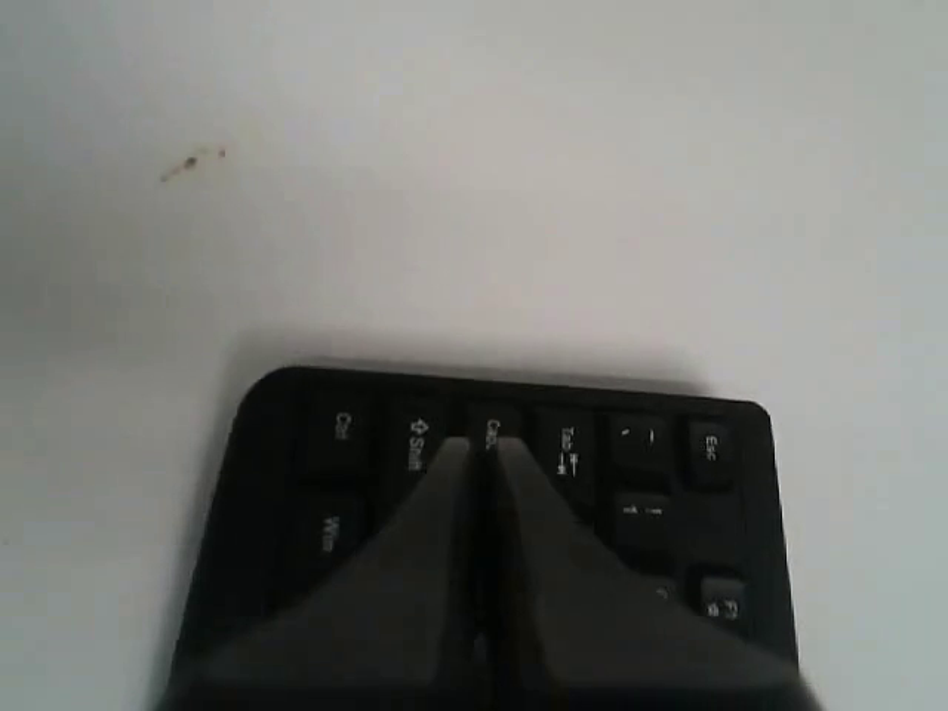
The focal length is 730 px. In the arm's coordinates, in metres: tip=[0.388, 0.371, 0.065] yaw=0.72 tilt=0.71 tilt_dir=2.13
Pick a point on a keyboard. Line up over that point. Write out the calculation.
Keyboard: at (670, 474)
Spot straight below the gripper: (432, 550)
Error right in the picture ≈ 0.058 m
Error up in the picture ≈ 0.019 m
Picture right, in the arm's axes = (cos(yaw), sin(yaw)) = (cos(0.72), sin(0.72)) = (0.752, 0.659)
Picture up, in the arm's axes = (-sin(yaw), cos(yaw)) = (-0.659, 0.752)
Move = error right × picture right + error up × picture up = 0.058 × (0.752, 0.659) + 0.019 × (-0.659, 0.752) = (0.031, 0.053) m
New position = tip + move = (0.388, 0.371) + (0.031, 0.053) = (0.419, 0.424) m
Length of the move = √(0.031² + 0.053²) = 0.061 m
Already lined up (within 0.02 m)? 0.061 ≥ 0.02, so no
